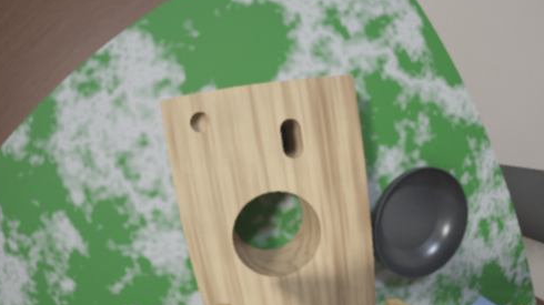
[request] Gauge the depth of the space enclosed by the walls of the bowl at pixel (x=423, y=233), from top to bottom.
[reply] 21 mm
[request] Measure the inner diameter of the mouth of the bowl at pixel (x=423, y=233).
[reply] 86 mm
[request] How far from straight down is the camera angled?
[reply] 8°
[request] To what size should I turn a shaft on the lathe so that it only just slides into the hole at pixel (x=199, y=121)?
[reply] 11 mm
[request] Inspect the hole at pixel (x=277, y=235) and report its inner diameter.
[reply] 52 mm
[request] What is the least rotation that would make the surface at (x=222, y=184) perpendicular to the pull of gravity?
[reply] 0°
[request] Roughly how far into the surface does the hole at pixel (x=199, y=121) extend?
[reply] 6 mm
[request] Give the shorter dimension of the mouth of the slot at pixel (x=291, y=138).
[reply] 12 mm
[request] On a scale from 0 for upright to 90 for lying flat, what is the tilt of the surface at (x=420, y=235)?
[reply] 90°
